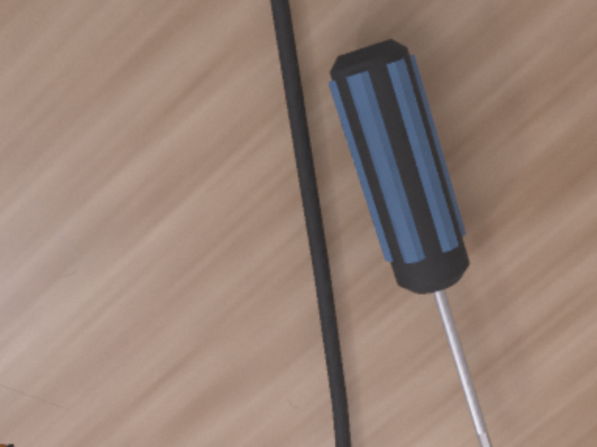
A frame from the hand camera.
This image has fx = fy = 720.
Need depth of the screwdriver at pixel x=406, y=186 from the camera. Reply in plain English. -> Roughly 166 mm.
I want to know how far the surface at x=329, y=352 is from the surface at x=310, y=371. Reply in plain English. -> Roughly 10 mm in a straight line.
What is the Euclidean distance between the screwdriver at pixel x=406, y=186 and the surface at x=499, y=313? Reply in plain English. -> approx 52 mm
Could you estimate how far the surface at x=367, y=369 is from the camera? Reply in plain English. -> Approximately 198 mm.
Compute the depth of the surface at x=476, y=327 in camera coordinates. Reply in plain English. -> That's 193 mm.
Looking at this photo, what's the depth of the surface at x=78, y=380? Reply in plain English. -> 205 mm from the camera.
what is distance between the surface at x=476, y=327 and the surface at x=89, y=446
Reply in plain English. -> approx 114 mm
